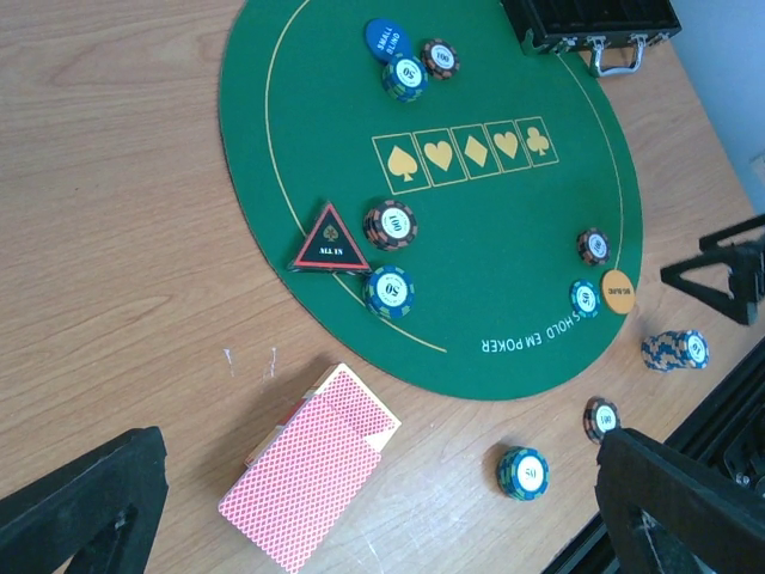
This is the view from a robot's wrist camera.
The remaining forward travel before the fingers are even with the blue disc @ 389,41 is 17 in.
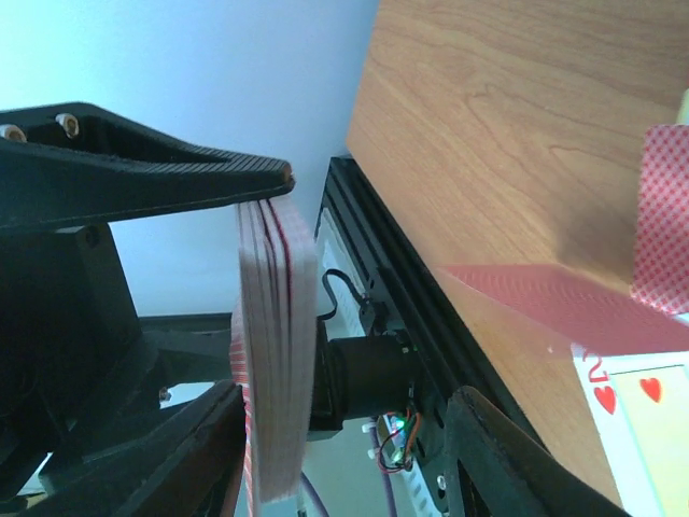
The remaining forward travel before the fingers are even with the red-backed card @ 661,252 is 3 in.
